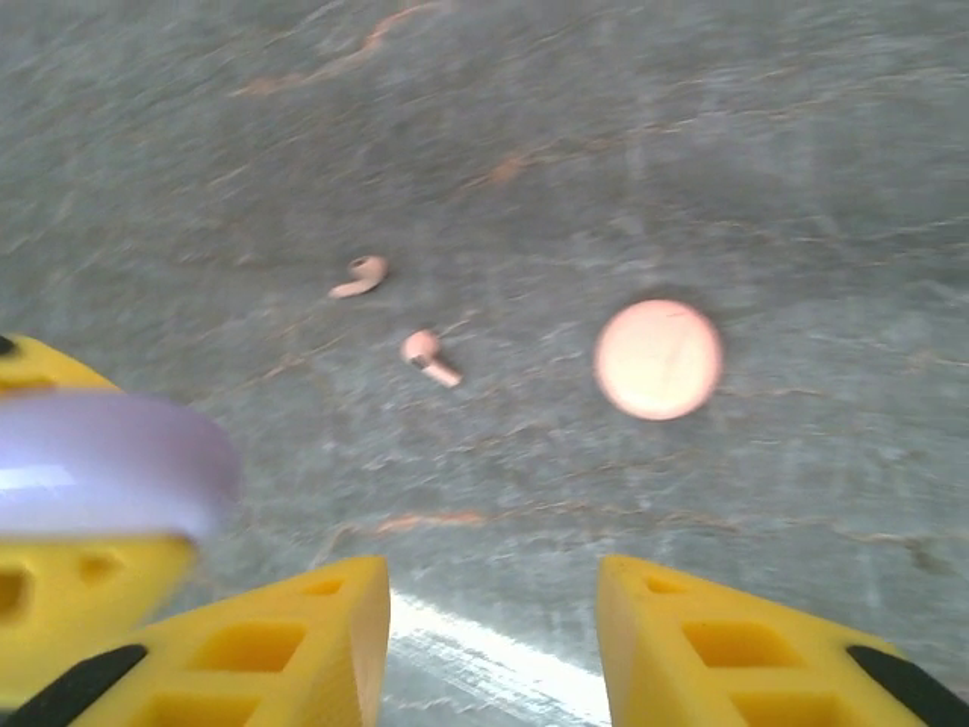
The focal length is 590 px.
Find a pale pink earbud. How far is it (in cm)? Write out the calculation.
Pixel: (421, 347)
Edges: (409, 336), (456, 384)
Span in pixels = √((456 − 409)² + (384 − 336)²) = 67 px
Actual span ≈ 3.2 cm
Distance = focal length × actual span / span in pixels = 590 × 3.2 / 67 = 28.2 cm
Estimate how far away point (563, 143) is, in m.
0.28
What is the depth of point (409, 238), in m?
0.30
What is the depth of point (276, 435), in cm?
31.7
